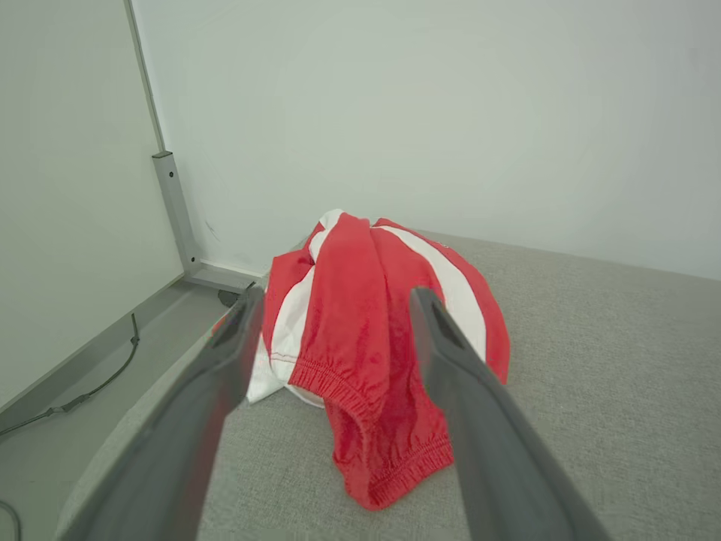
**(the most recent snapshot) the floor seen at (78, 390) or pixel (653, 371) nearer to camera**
Pixel (653, 371).

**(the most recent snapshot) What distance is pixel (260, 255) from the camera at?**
About 34 inches.

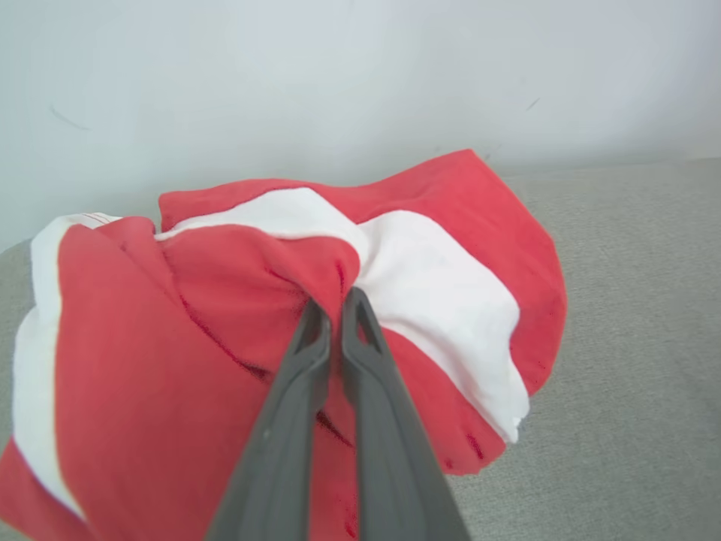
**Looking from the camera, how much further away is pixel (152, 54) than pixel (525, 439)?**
About 3 inches.

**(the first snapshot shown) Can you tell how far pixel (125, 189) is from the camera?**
About 27 inches.

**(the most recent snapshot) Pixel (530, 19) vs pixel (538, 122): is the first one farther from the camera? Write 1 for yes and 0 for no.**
0

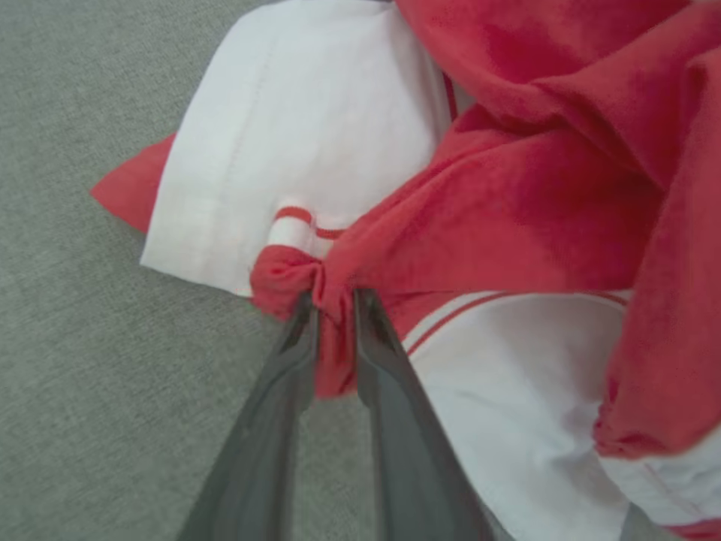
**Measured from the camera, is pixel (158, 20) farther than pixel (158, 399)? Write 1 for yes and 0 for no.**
1

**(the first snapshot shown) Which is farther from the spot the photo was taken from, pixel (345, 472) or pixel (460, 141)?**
Pixel (460, 141).

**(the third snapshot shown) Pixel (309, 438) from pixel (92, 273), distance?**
About 3 inches.

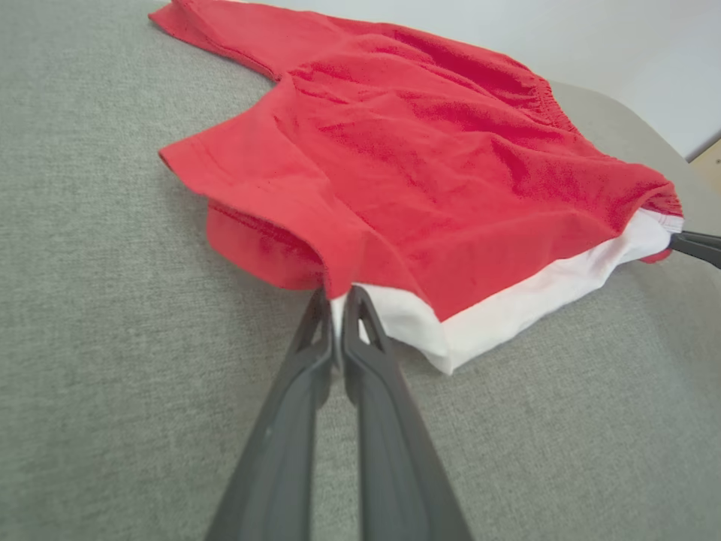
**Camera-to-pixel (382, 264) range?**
About 6 inches.

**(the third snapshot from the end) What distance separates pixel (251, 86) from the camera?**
About 15 inches.

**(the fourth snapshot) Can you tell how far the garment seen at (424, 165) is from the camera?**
About 8 inches.

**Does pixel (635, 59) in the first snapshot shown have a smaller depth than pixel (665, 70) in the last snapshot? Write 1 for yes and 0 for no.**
1

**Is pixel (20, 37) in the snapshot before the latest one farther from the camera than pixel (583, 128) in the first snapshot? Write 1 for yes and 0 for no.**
0

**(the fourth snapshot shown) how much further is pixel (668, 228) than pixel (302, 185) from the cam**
About 4 inches.

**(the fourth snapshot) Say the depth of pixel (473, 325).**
About 7 inches.

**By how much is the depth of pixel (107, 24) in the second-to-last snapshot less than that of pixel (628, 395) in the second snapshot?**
6 inches.

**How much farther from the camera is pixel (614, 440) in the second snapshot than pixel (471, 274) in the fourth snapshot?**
3 inches.

